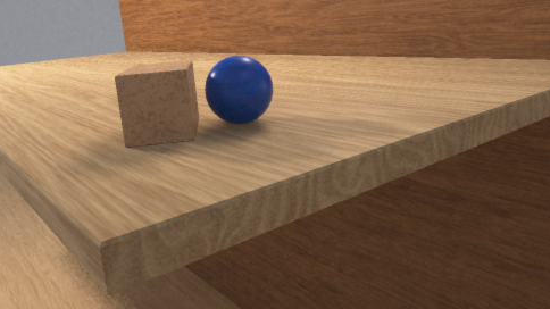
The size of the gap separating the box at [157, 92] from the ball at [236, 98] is 1.1 centimeters.
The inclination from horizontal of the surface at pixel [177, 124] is 90 deg.
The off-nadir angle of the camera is 74 deg.
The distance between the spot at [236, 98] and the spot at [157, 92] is 7.2 centimeters.
